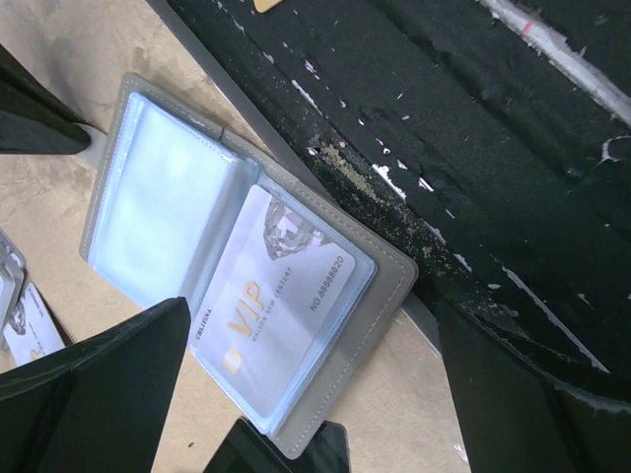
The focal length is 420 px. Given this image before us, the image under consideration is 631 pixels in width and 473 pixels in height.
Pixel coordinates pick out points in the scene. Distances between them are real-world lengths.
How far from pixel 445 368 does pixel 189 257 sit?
11.6 centimetres

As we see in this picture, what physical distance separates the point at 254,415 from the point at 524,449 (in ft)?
0.414

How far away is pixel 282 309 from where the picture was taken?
0.169 metres

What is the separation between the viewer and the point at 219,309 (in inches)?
7.38

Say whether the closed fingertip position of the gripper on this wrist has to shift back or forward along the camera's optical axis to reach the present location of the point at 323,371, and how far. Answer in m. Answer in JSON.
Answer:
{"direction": "forward", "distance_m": 0.022}

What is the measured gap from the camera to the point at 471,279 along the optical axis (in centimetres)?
13.9

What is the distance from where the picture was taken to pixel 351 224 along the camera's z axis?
14.8 centimetres

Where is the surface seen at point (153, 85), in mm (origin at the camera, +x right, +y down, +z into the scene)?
(-73, -68, 195)

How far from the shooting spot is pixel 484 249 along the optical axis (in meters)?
0.133

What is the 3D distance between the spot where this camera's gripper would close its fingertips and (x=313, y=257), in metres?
0.020

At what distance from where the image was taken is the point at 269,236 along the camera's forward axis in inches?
6.56

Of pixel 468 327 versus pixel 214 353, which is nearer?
pixel 468 327

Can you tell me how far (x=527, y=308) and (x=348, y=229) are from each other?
64 millimetres

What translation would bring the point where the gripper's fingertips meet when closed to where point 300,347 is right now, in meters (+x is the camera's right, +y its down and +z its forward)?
(-0.005, 0.019, 0.021)

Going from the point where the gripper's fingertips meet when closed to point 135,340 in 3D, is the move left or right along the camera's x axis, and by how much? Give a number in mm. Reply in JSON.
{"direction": "left", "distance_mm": 44}

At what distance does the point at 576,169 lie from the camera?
0.115 meters

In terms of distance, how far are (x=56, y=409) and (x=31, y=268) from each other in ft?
0.853

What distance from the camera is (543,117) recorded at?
11.7 cm

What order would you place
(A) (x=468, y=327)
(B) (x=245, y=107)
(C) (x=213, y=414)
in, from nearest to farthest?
(A) (x=468, y=327), (B) (x=245, y=107), (C) (x=213, y=414)

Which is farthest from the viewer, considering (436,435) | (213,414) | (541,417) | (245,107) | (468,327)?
(213,414)

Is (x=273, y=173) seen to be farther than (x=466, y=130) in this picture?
Yes

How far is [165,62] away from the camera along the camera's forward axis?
7.84 inches

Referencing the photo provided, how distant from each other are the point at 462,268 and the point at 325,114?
0.073 m

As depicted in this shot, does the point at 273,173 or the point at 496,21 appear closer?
the point at 496,21

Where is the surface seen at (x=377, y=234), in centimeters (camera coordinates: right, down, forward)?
(2.2, -0.1, 14.7)

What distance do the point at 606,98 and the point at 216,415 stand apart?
21.2 cm

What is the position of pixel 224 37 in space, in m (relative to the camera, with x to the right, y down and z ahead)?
(-0.039, -0.084, 0.182)
